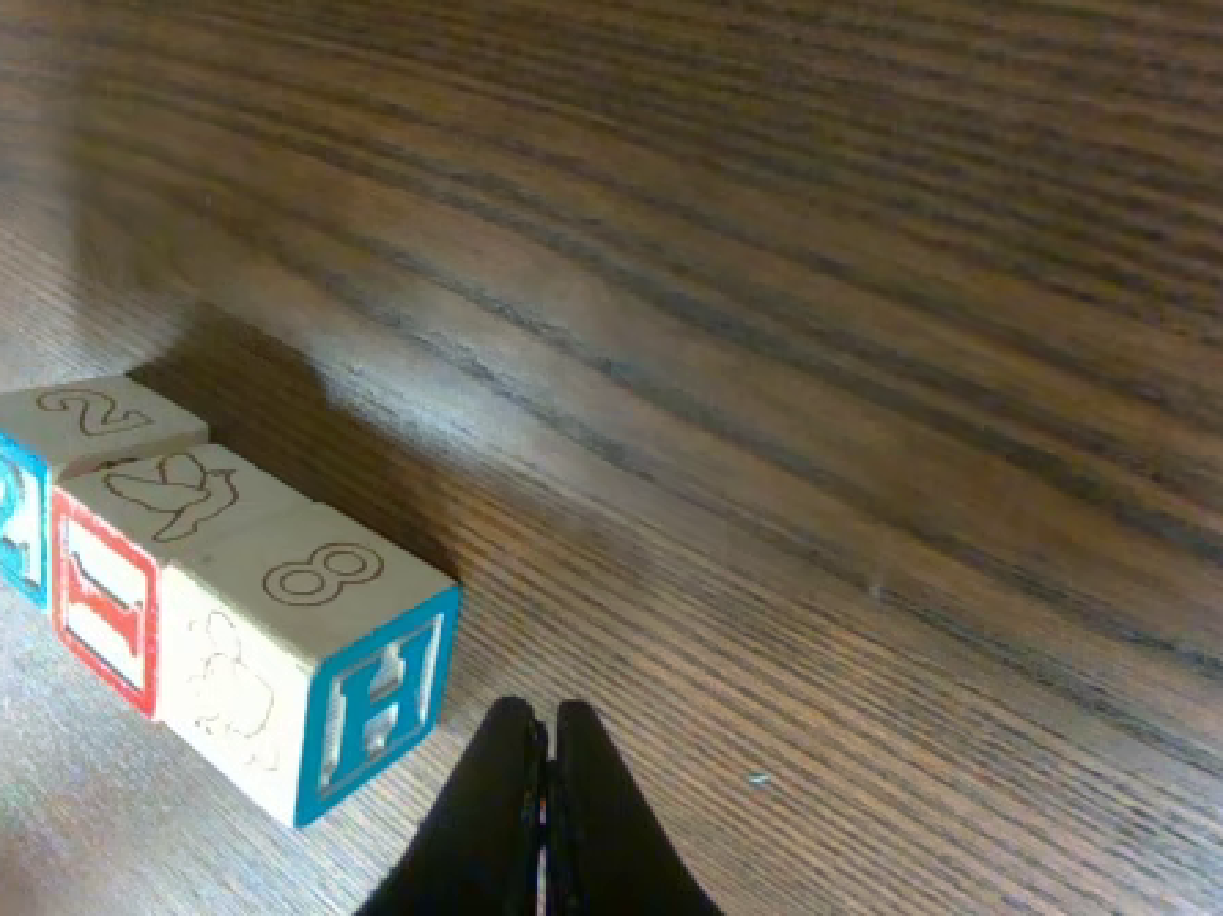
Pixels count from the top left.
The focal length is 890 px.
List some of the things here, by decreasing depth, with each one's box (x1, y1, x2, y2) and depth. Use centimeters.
- white alphabet block: [52, 444, 310, 719], 13.2 cm
- white alphabet block: [159, 505, 461, 825], 11.4 cm

